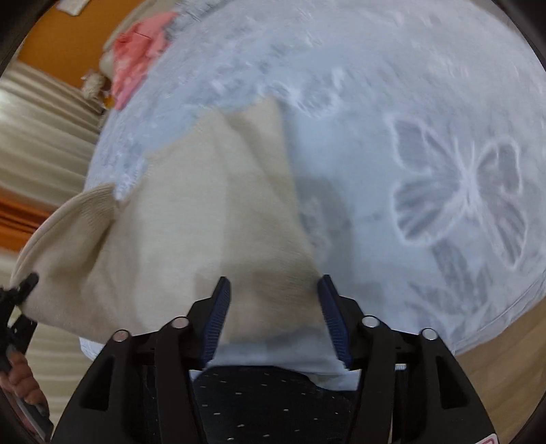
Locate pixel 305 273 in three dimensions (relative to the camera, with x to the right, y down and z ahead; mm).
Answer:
(21, 29, 140)

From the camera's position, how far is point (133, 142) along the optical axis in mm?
423

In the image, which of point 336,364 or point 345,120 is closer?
point 336,364

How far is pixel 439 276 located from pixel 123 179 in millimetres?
559

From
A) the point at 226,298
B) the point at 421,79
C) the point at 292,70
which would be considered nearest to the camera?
the point at 226,298

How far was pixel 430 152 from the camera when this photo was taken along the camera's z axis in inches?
4.96

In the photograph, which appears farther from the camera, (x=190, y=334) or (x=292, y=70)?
(x=292, y=70)

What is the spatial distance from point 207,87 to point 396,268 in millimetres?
389

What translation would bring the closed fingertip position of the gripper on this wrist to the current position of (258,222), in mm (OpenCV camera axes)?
(-13, -43, 32)

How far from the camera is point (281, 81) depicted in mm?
218

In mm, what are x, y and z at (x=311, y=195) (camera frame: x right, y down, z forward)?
(29, -28, 167)

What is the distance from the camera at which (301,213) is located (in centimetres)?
16.8

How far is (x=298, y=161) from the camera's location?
0.180 metres

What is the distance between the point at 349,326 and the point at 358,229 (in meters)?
0.086

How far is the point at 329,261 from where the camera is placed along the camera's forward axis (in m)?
0.149

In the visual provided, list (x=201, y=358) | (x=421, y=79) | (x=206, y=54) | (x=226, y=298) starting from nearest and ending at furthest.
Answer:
(x=201, y=358) < (x=226, y=298) < (x=421, y=79) < (x=206, y=54)

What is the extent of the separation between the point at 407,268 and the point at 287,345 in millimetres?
105

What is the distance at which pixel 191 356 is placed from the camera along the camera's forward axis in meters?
0.062

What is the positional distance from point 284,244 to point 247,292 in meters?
0.047

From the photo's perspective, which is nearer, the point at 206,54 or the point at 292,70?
the point at 292,70

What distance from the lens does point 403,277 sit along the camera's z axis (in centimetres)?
12.2

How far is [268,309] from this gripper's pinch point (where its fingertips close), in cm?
3.1

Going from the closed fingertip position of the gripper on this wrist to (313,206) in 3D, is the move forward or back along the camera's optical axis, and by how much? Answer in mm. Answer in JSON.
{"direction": "forward", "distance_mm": 35}

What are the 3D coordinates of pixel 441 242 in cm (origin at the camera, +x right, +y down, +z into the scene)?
(11.5, 0.8, 11.3)

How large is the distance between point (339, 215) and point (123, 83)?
5.065 ft

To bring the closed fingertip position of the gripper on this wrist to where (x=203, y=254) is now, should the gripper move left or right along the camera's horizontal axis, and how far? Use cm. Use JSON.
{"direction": "left", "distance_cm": 6.4}

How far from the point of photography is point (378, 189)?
143 mm
